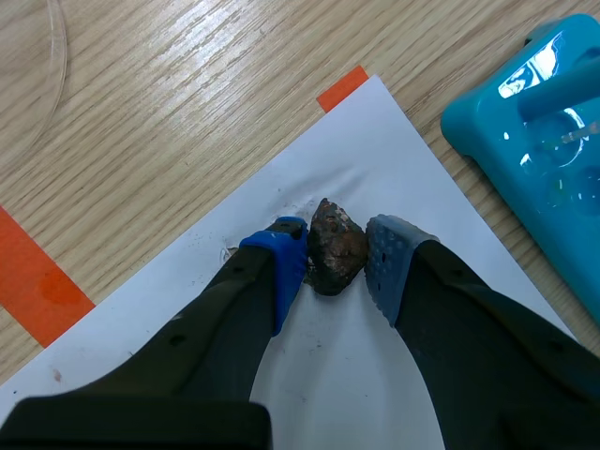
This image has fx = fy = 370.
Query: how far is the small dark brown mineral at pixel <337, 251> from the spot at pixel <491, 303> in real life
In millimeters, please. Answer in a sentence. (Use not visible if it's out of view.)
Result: The distance from the spot at pixel <491, 303> to the small dark brown mineral at pixel <337, 251> is 41 millimeters.
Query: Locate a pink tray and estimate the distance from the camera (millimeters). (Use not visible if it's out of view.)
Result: not visible
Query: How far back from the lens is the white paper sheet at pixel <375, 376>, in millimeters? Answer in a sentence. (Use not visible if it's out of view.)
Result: Measured from the camera, the white paper sheet at pixel <375, 376> is 125 millimeters away.
